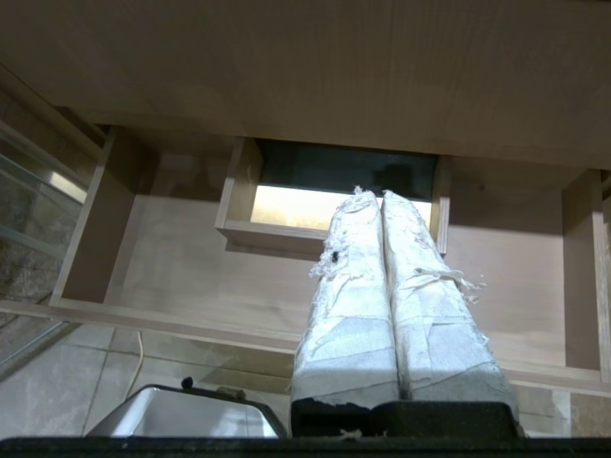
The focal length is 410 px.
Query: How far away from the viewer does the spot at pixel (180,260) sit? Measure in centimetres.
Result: 84.4 cm.
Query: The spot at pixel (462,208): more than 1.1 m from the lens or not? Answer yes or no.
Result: No.
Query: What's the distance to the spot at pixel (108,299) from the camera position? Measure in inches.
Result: 33.1 in.
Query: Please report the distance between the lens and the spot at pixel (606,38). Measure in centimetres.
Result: 37.8 cm.
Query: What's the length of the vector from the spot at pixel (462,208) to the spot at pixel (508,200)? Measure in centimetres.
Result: 9.6 cm.
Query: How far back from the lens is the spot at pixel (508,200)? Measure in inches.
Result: 31.1 in.
